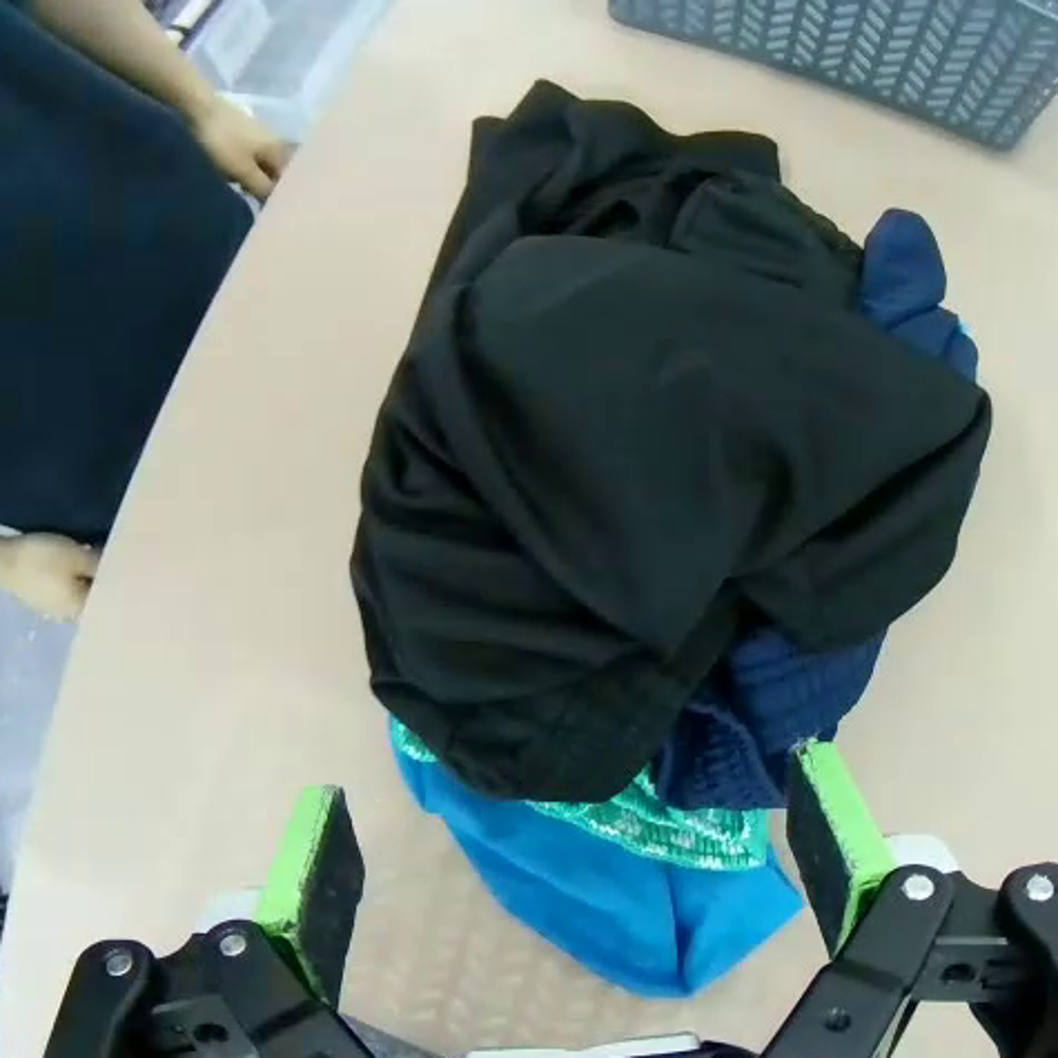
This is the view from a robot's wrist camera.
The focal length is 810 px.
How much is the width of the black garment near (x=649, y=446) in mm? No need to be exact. roughly 191 mm
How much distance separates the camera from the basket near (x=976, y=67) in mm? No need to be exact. roughly 362 mm
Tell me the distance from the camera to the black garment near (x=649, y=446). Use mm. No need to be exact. roughly 223 mm
